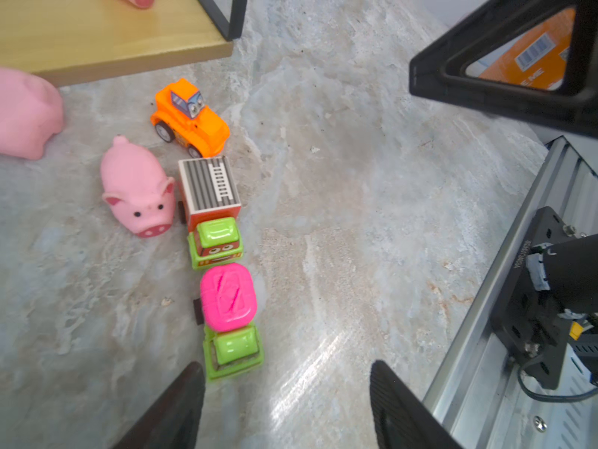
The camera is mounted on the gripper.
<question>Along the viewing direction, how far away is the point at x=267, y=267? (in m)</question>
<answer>Approx. 0.164 meters.</answer>
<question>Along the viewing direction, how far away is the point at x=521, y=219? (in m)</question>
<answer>Approx. 0.305 meters.</answer>
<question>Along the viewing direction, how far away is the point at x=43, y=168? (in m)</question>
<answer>Approx. 0.132 meters.</answer>
